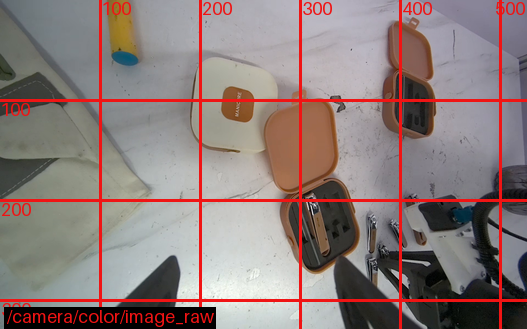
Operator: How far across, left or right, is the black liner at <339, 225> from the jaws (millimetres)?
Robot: right: 118 mm
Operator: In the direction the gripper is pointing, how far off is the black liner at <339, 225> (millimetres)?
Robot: ~144 mm
